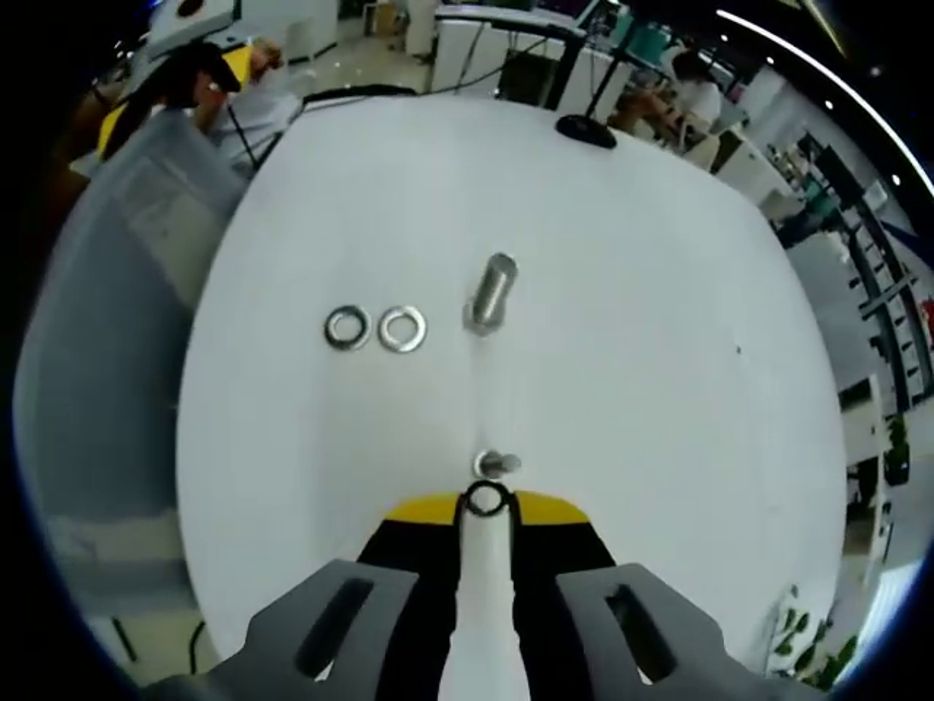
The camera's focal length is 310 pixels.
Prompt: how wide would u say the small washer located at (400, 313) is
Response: 1.3 in.

